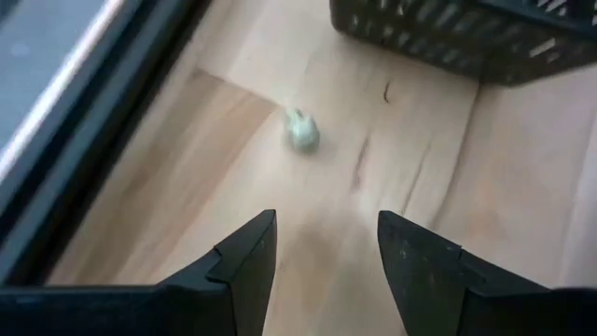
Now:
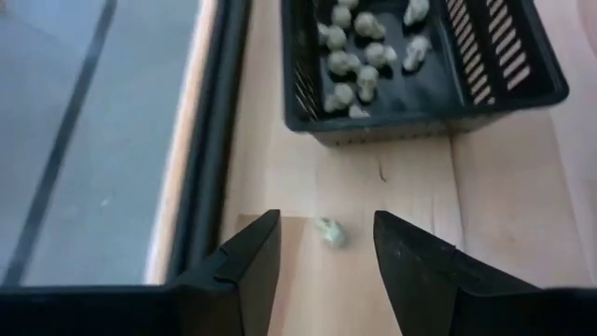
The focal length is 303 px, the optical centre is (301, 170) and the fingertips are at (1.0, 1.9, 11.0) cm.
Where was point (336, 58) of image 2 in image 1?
out of view
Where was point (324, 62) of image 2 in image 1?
out of view
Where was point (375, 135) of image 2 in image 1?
[401, 41]
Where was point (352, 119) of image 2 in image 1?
out of view
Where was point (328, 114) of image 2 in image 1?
out of view
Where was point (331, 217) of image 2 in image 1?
[308, 113]
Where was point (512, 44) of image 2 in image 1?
out of view
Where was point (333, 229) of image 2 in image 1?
[304, 124]
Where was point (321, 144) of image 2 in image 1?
[332, 23]
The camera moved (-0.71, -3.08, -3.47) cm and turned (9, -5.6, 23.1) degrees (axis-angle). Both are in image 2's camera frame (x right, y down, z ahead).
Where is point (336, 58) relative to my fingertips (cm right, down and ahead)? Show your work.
In image 1: out of view, so can't triangulate
Depth by eye ≈ 18.5 cm
Right of the camera = (x - centre x) * depth / focal length = (336 - 301) * 18.5 / 303 = 2.1 cm
Down from the camera = (y - centre y) * depth / focal length = (58 - 170) * 18.5 / 303 = -6.8 cm
From the fingertips = (right, down, depth) - fingertips = (2.1, -6.8, 18.5) - (1.0, 1.9, 11.0) = (1.1, -8.7, 7.5) cm
If I closed now, would that point be between the fingertips? no
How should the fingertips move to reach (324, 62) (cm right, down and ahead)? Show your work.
In image 1: out of view, so can't triangulate
Depth by eye ≈ 19.0 cm
Right of the camera = (x - centre x) * depth / focal length = (324 - 301) * 19.0 / 303 = 1.4 cm
Down from the camera = (y - centre y) * depth / focal length = (62 - 170) * 19.0 / 303 = -6.8 cm
From the fingertips = (right, down, depth) - fingertips = (1.4, -6.8, 19.0) - (1.0, 1.9, 11.0) = (0.4, -8.7, 8.0) cm
If I closed now, would that point be between the fingertips? no
